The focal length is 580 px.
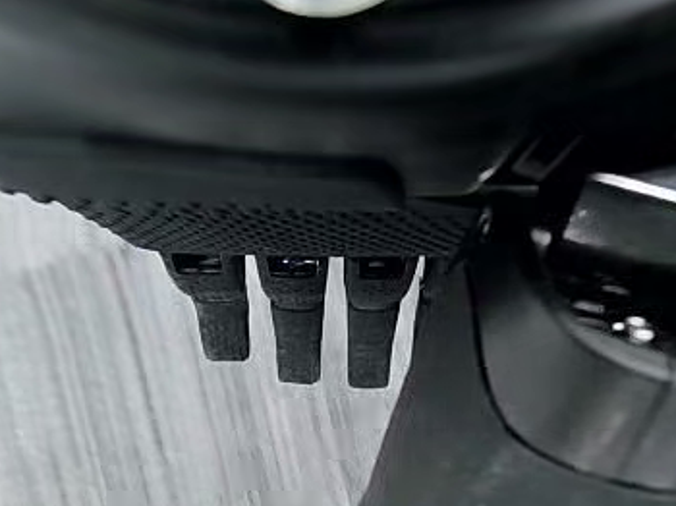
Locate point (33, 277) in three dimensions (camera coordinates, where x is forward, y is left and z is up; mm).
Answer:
(734, 374, -32)

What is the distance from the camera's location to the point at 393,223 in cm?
8.0

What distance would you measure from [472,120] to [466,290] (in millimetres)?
23

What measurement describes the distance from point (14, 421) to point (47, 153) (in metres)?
0.783

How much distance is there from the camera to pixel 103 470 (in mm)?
693

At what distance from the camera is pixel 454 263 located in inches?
3.15

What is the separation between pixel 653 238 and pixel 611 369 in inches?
0.63

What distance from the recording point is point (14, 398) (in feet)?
2.357

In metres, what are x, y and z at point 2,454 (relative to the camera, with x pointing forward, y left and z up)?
(0.711, 0.422, -0.253)

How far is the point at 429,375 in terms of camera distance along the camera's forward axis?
7.9 cm

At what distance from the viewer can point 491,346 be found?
6.9cm

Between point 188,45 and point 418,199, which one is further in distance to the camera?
point 418,199

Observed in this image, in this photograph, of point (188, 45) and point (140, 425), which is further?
point (140, 425)

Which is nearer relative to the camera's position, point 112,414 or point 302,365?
point 302,365

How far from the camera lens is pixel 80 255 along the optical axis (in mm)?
730

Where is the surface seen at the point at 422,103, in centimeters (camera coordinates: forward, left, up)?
(5.7, -0.8, 1.3)

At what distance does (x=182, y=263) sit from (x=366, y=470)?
588 mm

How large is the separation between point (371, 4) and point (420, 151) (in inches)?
0.65

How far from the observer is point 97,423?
702mm

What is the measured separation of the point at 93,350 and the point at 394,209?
0.720 m

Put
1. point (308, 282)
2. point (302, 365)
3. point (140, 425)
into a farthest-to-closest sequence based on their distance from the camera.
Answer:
1. point (140, 425)
2. point (302, 365)
3. point (308, 282)

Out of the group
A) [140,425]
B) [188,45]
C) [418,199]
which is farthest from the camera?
[140,425]

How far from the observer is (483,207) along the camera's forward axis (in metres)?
0.075
